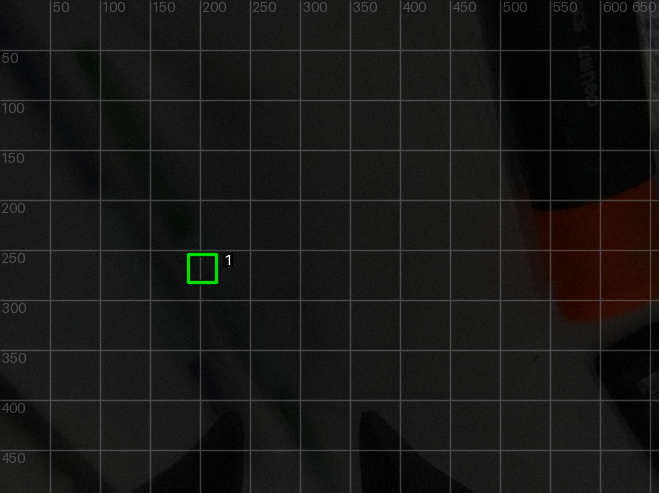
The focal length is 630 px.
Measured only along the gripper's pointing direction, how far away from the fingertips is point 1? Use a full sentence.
Projected onto the approach axis, the distance from the fingertips to point 1 comes to 2.9cm.

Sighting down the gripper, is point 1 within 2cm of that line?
No

